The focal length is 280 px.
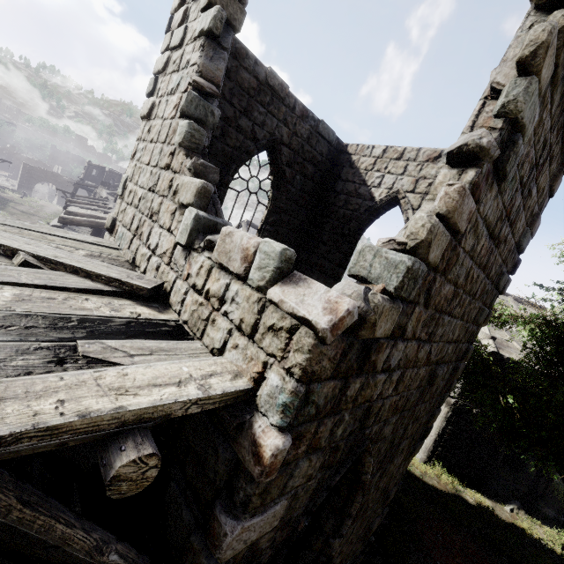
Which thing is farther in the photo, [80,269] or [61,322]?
[80,269]

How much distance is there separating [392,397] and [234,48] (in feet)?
24.3

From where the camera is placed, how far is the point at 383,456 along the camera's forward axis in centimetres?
469

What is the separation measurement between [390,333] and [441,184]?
174 centimetres

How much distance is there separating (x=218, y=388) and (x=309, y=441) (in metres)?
1.03

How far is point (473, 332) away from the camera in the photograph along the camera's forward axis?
230 inches

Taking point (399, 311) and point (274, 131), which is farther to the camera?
point (274, 131)

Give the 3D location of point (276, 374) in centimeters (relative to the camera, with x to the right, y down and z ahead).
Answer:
(-5, 73, 224)

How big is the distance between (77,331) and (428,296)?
11.5 ft

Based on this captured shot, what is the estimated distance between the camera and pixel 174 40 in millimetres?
5094

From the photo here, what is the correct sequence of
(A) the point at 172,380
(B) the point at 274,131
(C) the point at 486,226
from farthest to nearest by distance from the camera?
(B) the point at 274,131 → (C) the point at 486,226 → (A) the point at 172,380

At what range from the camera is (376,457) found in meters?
4.42

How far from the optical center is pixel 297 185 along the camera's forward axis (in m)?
8.61

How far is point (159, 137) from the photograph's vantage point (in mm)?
4953

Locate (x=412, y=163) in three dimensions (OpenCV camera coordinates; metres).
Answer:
(3.50, -3.17, 7.55)

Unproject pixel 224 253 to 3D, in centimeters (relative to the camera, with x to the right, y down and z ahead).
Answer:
(-60, -30, 293)

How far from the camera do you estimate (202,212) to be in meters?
3.50

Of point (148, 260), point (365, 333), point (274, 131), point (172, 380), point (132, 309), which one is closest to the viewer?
point (172, 380)

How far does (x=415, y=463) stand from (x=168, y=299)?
50.5 feet

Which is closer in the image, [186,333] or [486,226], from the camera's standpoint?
[186,333]

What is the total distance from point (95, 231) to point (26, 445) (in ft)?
71.0

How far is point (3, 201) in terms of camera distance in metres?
32.9

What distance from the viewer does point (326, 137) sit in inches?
338
